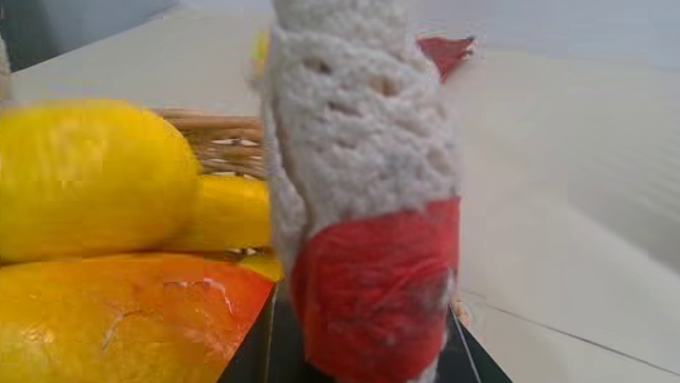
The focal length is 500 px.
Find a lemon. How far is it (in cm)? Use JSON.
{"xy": [67, 178], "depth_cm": 13.8}
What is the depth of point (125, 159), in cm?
14.6
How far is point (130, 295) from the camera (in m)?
0.13
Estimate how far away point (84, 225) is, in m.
0.14
